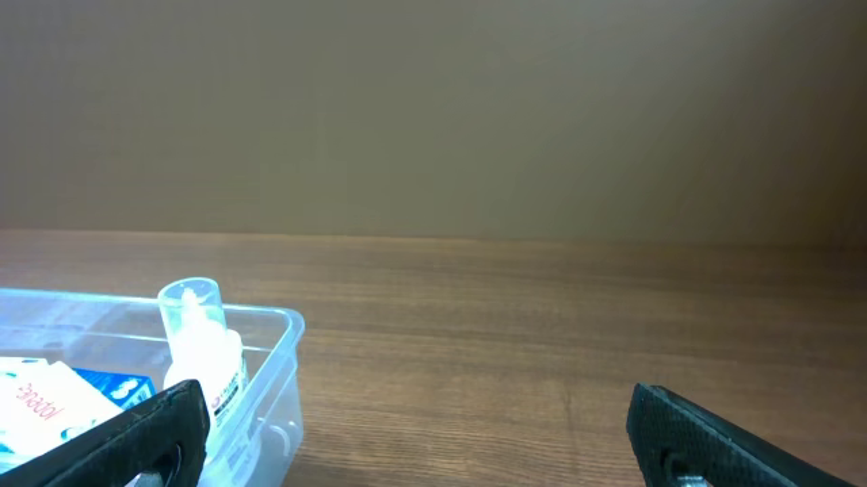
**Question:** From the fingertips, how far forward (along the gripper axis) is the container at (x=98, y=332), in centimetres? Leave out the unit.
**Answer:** 20.3

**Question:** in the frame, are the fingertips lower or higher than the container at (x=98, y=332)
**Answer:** lower

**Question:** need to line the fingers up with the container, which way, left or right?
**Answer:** left

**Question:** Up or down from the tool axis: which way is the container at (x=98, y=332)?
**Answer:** down

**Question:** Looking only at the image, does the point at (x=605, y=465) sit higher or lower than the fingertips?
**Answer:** lower

